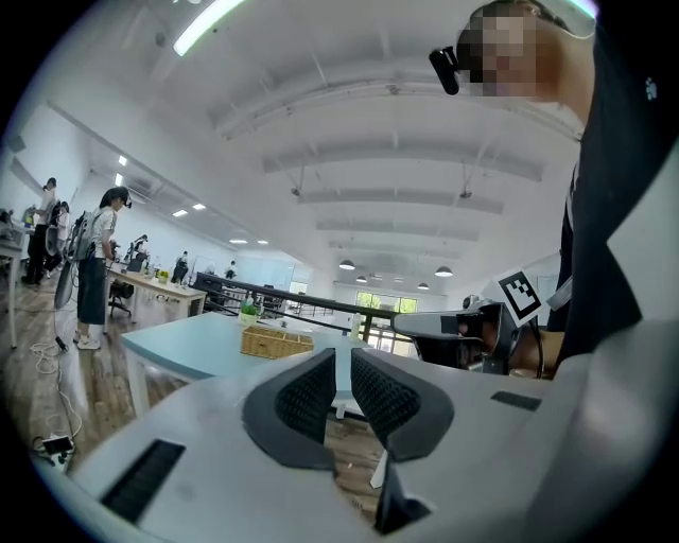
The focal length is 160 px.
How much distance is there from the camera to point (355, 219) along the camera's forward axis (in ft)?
15.714

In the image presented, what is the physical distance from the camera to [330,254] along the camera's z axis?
6.921m

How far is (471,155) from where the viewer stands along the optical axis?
186.2cm

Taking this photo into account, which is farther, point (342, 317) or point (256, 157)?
point (342, 317)

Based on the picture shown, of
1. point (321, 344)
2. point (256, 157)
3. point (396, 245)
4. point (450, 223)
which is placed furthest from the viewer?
point (396, 245)

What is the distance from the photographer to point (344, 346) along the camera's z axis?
0.962 metres

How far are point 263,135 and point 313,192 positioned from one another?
1925mm

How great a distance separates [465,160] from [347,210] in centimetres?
311.7

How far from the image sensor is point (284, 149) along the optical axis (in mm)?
2532

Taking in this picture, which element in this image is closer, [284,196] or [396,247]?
[284,196]

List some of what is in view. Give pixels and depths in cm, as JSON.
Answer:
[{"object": "box", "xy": [274, 342], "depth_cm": 57.5}]

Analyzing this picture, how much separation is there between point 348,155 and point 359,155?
0.194m

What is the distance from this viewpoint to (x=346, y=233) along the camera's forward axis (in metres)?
5.530

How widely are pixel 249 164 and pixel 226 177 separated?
26.06 inches

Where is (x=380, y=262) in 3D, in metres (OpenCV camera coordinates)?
(1.570, -0.347, 6.432)

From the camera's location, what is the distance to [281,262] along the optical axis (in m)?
5.638

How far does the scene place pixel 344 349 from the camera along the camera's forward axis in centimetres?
88.8

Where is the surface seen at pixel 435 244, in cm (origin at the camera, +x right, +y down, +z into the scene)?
(302.2, -85.8, 472.3)
